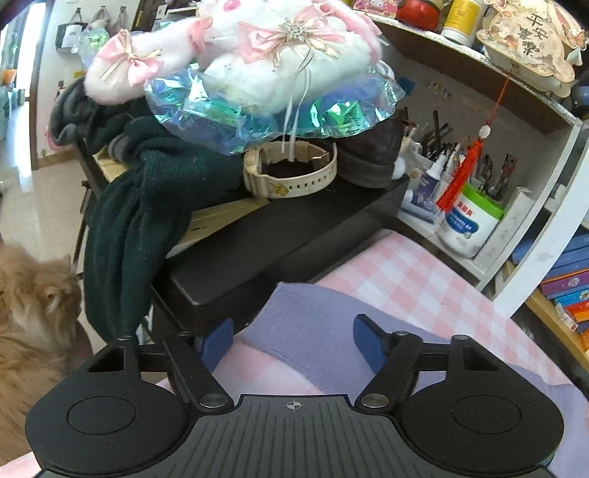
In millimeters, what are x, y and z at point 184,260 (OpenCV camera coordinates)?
(-78, 4, 184)

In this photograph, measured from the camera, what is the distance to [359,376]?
0.519 feet

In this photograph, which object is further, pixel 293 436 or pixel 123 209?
pixel 123 209

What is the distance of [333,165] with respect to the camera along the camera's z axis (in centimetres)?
25.0

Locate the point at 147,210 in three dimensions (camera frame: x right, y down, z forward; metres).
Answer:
(-0.095, -0.028, 0.158)

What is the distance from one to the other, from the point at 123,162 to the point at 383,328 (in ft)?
0.943

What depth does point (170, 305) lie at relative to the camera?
185 mm

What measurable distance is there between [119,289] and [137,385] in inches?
5.83

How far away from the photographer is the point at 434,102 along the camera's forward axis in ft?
1.694

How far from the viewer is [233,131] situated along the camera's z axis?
17.7 centimetres

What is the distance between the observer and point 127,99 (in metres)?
0.164

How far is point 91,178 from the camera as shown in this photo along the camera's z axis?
0.264 metres

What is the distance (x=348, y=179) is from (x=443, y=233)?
0.732ft

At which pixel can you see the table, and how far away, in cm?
(405, 268), 30.0 cm

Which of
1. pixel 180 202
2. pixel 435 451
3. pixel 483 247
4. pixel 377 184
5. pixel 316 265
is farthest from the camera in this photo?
pixel 483 247

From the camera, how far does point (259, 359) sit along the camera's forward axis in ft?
0.508

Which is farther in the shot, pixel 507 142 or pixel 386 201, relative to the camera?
pixel 507 142
